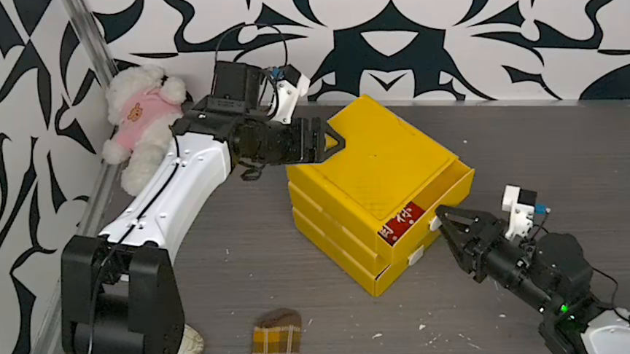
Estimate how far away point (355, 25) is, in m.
1.11
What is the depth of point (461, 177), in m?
0.82
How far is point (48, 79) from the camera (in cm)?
99.5
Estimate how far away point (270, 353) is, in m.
0.87
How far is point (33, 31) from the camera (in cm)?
94.7
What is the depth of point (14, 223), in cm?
90.1
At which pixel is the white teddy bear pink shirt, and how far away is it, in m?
(143, 103), 1.093 m
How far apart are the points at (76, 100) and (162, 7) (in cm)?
24.8
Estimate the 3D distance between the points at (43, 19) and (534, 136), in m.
0.99
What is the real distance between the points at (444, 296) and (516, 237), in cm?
21.5
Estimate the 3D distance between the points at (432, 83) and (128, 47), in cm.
64.8
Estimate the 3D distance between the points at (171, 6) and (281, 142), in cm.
47.9
